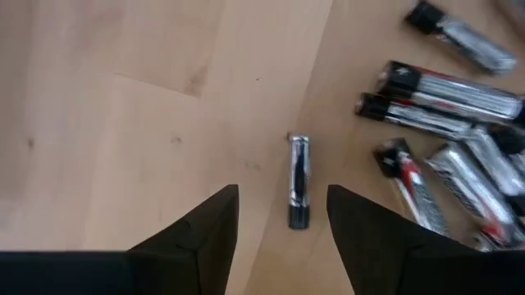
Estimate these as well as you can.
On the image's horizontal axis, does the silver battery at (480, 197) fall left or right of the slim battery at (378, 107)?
right

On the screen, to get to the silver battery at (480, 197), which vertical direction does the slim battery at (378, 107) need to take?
down

